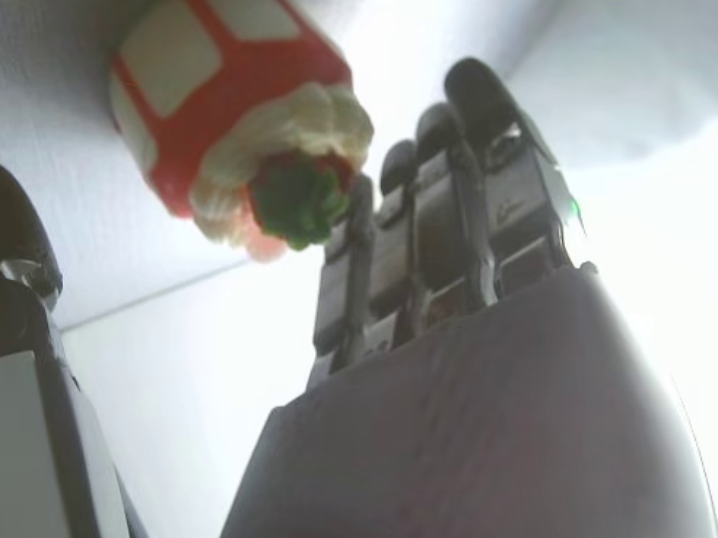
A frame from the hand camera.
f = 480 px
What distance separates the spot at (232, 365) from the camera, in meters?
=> approximately 0.241 m
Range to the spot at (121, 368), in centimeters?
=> approximately 22.2 cm
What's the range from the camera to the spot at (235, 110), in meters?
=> approximately 0.109 m
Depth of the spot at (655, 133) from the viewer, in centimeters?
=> approximately 22.5 cm
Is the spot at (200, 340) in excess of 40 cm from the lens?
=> no
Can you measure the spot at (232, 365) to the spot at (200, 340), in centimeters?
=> approximately 2.1 cm
